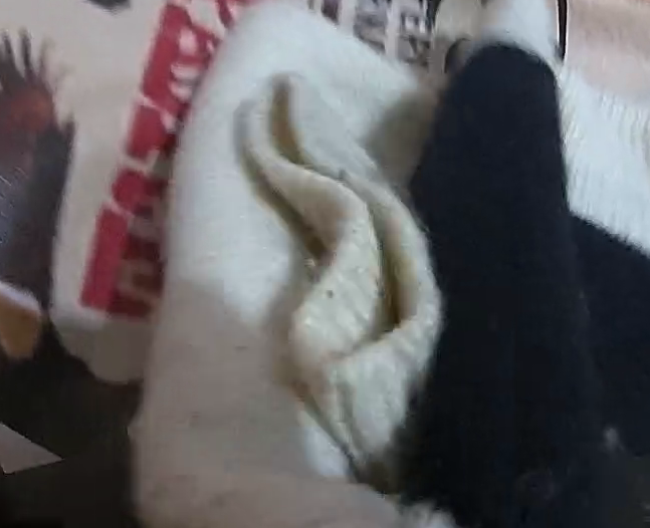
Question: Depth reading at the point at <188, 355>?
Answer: 9.9 cm

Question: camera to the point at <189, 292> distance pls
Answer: 11.0 cm

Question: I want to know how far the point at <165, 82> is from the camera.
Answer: 15.9 cm

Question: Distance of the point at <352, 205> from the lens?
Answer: 11.7 cm

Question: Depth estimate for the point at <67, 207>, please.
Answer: 13.3 cm

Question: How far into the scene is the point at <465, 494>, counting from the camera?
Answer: 7.8 cm

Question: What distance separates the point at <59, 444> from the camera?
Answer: 12.2 cm

